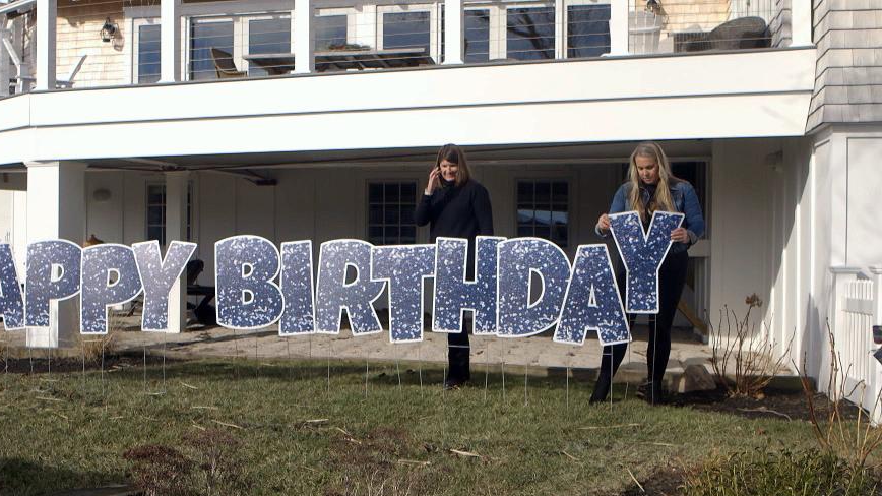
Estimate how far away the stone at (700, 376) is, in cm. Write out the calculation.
Edge pixels: (679, 385), (716, 385)
Physical size ≈ 28.7 cm
Apparent size = 716 - 679 = 37 px
Focal length ≈ 1020 px
Distance from the camera = focal length * physical size / apparent size = 1020 * 28.7 / 37 = 791.2 cm
